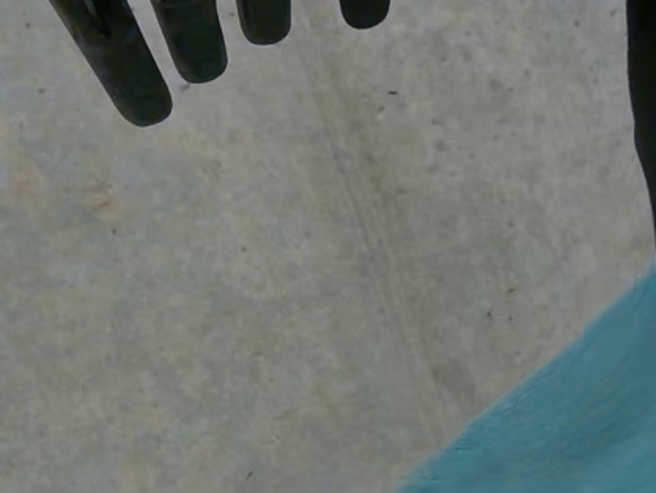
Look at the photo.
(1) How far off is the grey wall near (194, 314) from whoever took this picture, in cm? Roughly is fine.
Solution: It's 62 centimetres away.
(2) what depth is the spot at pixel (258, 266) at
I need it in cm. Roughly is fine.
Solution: About 64 centimetres from the camera.
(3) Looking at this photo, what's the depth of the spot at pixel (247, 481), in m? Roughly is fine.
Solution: 0.63 metres.
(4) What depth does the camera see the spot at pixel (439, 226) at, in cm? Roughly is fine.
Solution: 69 centimetres, roughly.
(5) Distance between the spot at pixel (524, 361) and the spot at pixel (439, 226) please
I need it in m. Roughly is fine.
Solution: Around 0.19 metres.
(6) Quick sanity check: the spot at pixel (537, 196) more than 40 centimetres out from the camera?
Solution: yes
